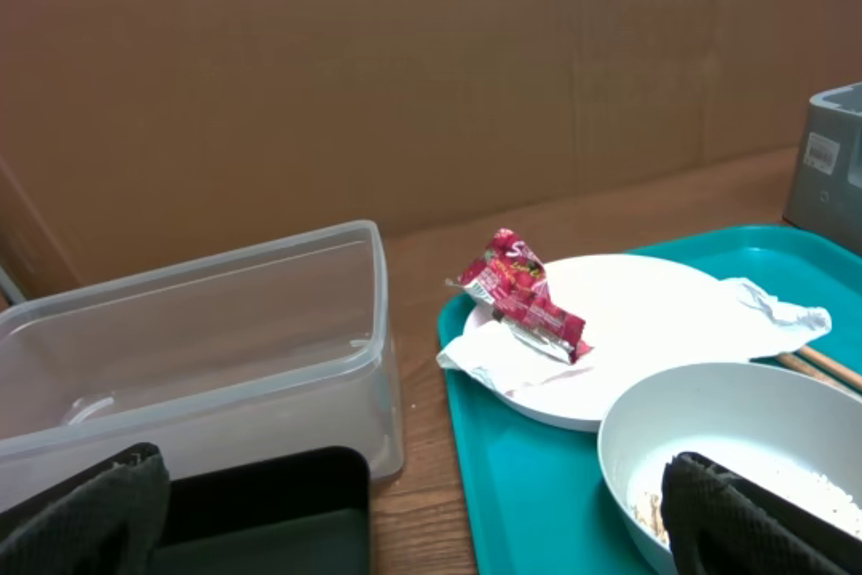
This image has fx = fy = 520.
### Should an alarm that triggers when the red wrapper is right of the gripper in the camera view stay silent?
(1) yes
(2) no
2

### Is nudging the red wrapper to the left in the camera frame the way to close the gap between it and the gripper?
(1) yes
(2) no
1

